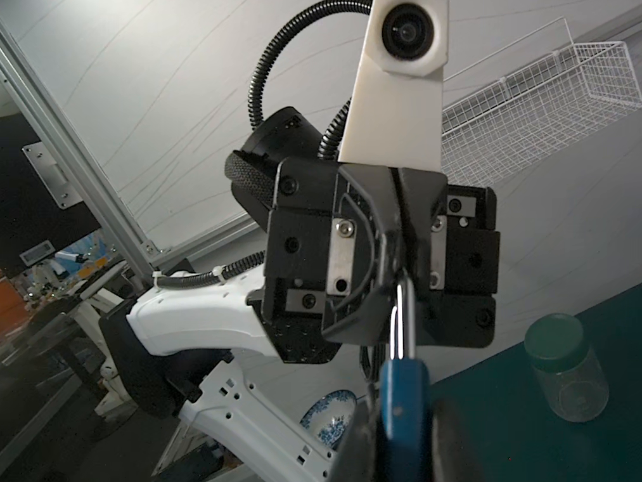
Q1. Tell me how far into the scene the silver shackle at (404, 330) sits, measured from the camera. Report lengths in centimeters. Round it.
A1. I'd say 10 centimeters.

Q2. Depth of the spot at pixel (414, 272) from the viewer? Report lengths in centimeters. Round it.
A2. Its depth is about 11 centimeters.

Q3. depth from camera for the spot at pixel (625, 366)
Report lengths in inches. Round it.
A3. Close to 22 inches.

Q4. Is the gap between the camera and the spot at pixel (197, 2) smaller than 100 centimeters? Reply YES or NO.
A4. YES

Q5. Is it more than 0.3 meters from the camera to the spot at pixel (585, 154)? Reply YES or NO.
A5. YES

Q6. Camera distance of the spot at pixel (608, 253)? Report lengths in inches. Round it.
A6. I'd estimate 27 inches.

